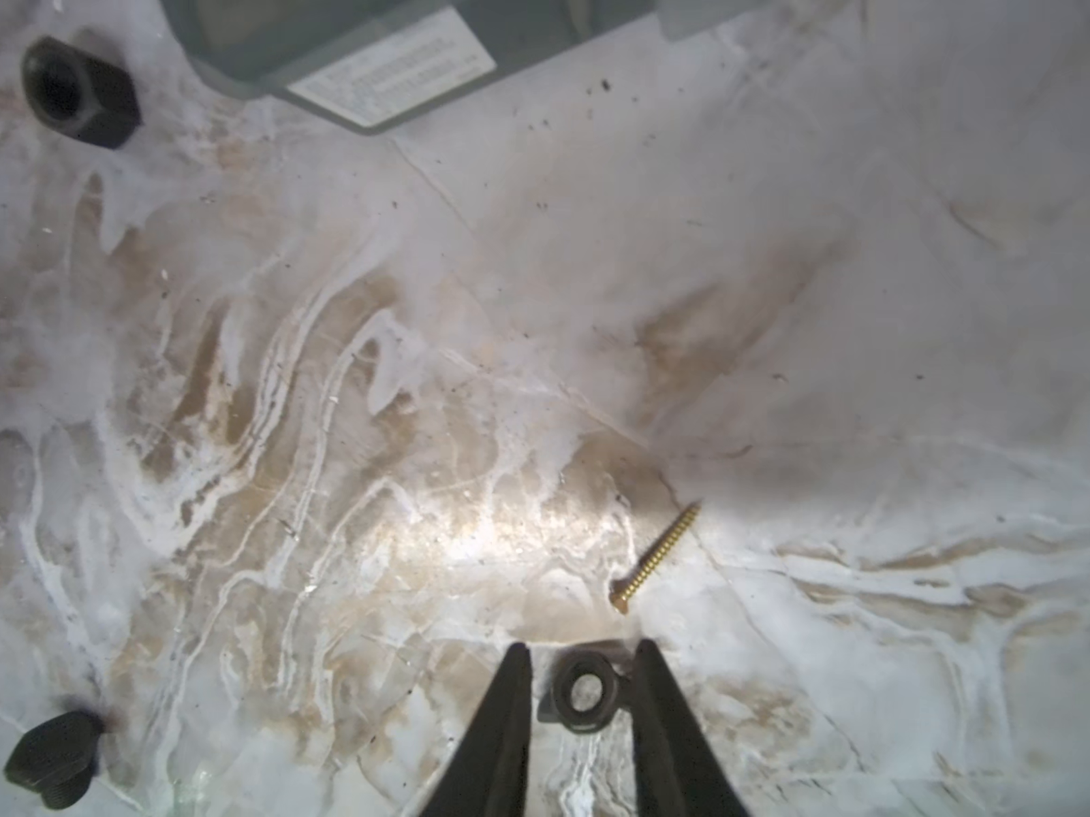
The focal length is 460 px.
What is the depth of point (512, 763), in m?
0.071
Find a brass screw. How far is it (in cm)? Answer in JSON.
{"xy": [685, 517], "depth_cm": 13.5}
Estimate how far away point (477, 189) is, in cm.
12.3
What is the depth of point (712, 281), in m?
0.120
